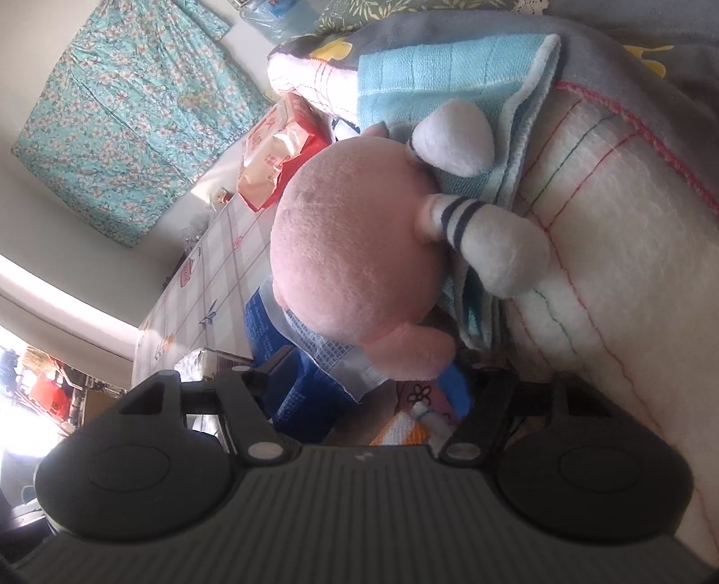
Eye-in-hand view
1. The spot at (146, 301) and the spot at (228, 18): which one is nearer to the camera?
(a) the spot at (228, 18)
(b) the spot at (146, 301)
(a) the spot at (228, 18)
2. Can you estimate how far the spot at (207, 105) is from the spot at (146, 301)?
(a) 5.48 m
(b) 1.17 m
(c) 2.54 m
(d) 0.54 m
(b) 1.17 m
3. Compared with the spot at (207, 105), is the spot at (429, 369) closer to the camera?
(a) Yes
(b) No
(a) Yes
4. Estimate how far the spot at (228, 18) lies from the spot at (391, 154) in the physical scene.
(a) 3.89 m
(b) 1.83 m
(b) 1.83 m
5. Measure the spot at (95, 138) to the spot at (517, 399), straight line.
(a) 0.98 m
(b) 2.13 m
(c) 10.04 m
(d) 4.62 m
(b) 2.13 m
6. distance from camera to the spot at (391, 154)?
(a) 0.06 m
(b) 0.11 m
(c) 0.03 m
(b) 0.11 m
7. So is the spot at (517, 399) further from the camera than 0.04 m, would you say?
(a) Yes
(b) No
(a) Yes
